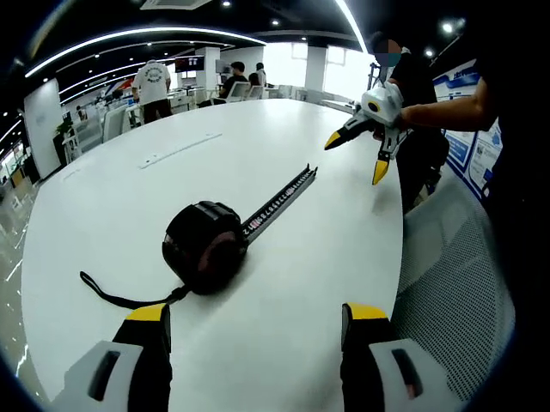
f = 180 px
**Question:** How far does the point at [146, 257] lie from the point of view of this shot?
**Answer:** The depth of the point at [146, 257] is 20.6 cm.

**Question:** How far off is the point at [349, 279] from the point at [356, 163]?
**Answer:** The straight-line distance between the point at [356, 163] and the point at [349, 279] is 35.8 cm.

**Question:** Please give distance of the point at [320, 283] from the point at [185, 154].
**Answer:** The point at [320, 283] and the point at [185, 154] sit about 43.3 cm from each other.

